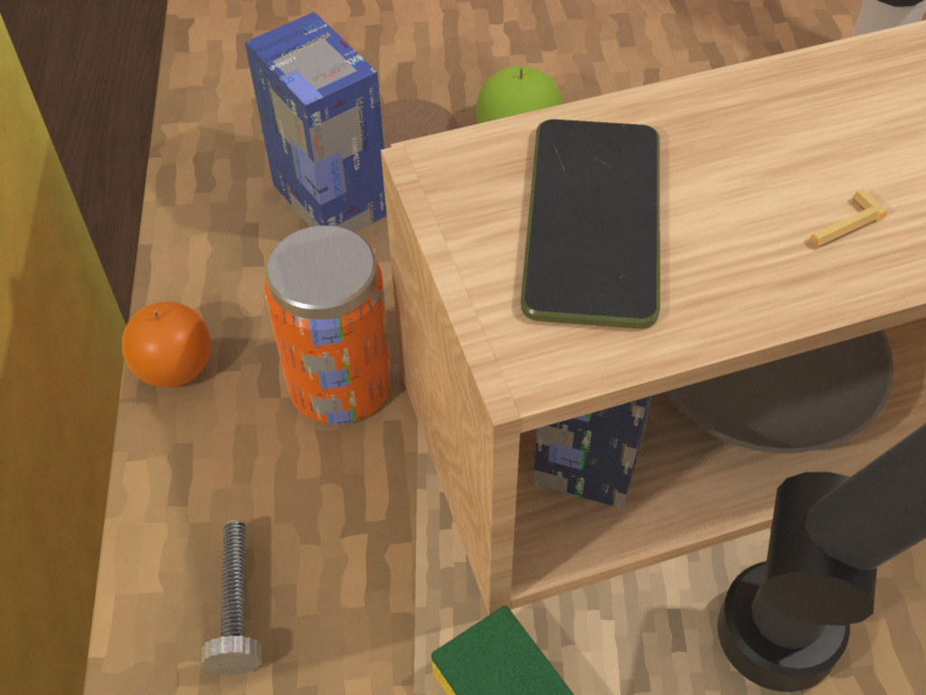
| depth to the hex key at (853, 221) (metres) | 0.649 |
| the point at (346, 331) distance from lens (metres) | 0.772 |
| the box at (320, 123) depth value (metres) | 0.868 |
| depth excess of the point at (391, 293) over the point at (681, 182) (metres) | 0.261 |
| farthest of the bolt at (231, 641) and the point at (329, 140) | point at (329, 140) |
